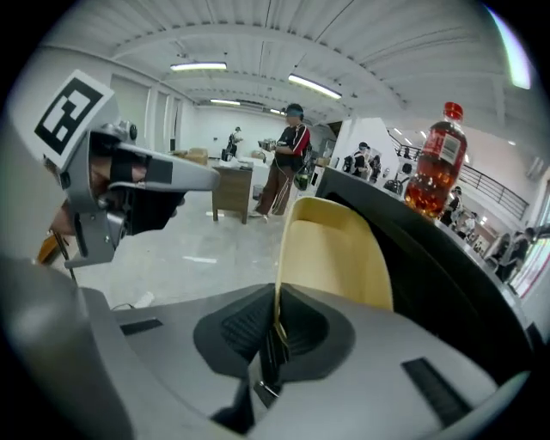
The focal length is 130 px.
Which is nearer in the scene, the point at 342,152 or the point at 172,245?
the point at 172,245

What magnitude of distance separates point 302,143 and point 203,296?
1.925m

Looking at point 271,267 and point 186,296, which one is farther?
point 271,267

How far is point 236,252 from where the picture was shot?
136.2 cm

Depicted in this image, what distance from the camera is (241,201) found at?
63.32 inches

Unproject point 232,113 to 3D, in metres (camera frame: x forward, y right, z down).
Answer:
(4.552, -1.948, -4.654)

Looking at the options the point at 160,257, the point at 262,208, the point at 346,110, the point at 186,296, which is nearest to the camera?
the point at 186,296

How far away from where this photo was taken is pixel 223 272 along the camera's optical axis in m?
1.123

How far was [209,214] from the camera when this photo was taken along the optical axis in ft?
5.973

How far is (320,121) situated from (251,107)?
9.427 feet

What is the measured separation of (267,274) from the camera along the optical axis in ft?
3.984

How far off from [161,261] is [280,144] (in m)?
1.909

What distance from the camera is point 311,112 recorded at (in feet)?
12.868

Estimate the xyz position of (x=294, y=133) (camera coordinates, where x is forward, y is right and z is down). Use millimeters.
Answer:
(1465, 217, -1094)

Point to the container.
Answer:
[334, 253]

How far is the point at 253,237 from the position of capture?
5.279 ft

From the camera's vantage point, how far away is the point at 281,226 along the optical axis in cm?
195.1

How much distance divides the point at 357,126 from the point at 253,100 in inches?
152.70
